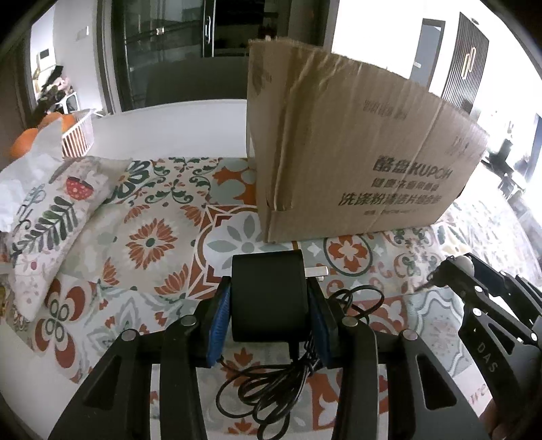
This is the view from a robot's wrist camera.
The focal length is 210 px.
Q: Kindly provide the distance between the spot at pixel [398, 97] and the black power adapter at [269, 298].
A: 13.2 cm
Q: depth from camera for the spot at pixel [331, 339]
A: 6.8 cm
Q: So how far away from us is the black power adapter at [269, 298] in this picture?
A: 10.6 cm
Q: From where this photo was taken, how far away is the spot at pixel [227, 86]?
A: 46.2 cm
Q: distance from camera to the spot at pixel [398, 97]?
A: 8.0 cm
